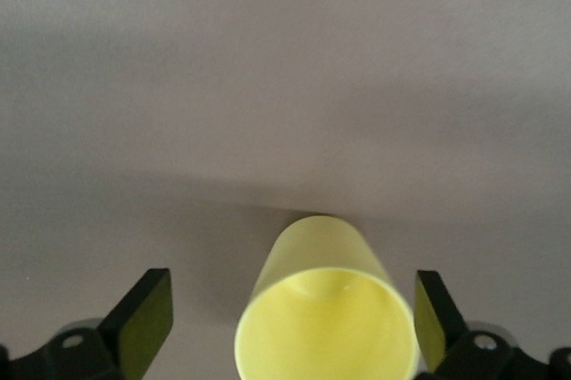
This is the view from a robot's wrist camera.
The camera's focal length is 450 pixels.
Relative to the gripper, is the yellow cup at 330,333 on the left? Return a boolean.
false

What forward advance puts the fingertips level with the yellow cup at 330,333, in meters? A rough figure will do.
Something like 0.07 m.

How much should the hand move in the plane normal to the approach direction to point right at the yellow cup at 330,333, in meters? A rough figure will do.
It's 0.02 m right and 0.05 m down in the gripper's frame.

